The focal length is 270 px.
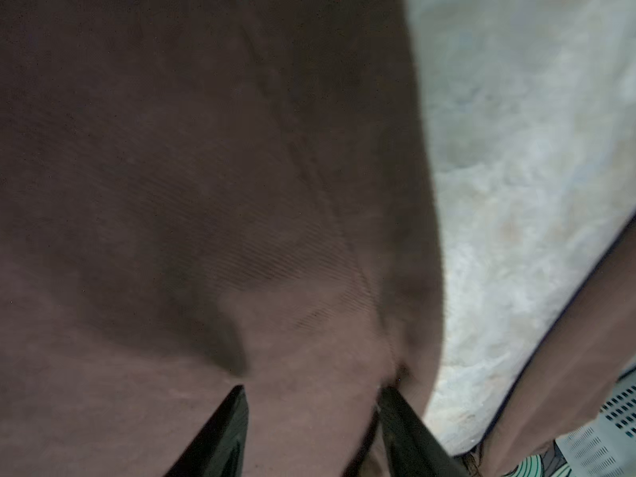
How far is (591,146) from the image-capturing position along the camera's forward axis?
10.6 centimetres

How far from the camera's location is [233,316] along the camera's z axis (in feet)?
0.280

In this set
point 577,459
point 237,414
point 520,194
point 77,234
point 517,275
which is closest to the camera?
point 77,234

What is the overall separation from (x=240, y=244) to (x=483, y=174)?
3.26 inches

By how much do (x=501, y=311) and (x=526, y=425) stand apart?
9.47 inches

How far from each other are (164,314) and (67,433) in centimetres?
5.8

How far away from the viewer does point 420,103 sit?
0.230 ft

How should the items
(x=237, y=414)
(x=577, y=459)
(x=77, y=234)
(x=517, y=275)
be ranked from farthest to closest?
(x=577, y=459) → (x=517, y=275) → (x=237, y=414) → (x=77, y=234)

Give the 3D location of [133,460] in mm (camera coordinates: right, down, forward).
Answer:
(-75, 85, 106)

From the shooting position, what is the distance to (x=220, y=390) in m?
0.101

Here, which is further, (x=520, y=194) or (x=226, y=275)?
(x=520, y=194)

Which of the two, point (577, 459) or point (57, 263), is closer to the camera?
point (57, 263)

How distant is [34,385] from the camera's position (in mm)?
73

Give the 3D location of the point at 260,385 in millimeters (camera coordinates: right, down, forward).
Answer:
(-24, 57, 109)

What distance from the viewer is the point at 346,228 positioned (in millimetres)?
84

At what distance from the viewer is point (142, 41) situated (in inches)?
1.81

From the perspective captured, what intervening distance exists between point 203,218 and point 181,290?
0.022 m

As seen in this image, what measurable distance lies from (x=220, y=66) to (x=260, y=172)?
21 mm

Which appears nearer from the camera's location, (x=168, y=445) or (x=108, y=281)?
(x=108, y=281)

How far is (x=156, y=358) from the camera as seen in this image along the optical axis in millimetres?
83

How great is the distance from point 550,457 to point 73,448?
1.058m

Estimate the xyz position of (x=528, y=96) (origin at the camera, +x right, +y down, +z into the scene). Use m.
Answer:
(0.062, -0.039, 0.082)

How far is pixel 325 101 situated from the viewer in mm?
61
